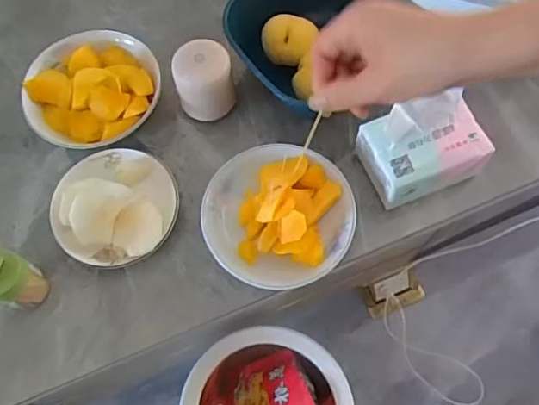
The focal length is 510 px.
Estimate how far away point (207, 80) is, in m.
0.618
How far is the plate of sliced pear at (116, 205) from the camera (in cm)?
61.2
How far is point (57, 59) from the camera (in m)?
0.632
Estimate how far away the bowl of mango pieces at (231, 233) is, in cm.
60.7
